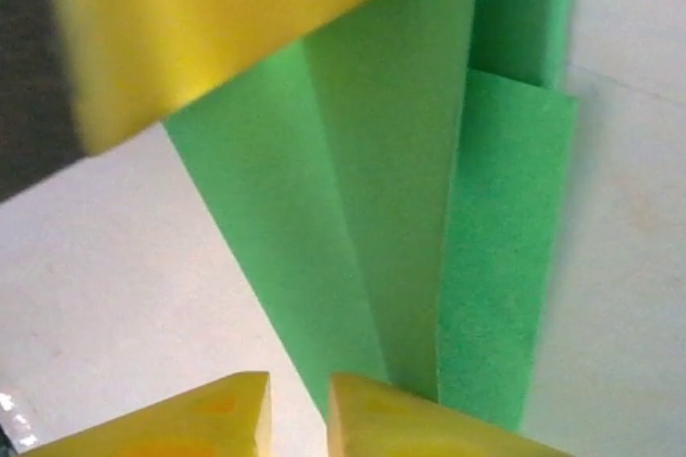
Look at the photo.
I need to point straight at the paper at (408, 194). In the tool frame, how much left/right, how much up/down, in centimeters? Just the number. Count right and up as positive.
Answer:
(+1.5, +3.1)
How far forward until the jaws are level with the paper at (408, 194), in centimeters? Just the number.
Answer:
0.8
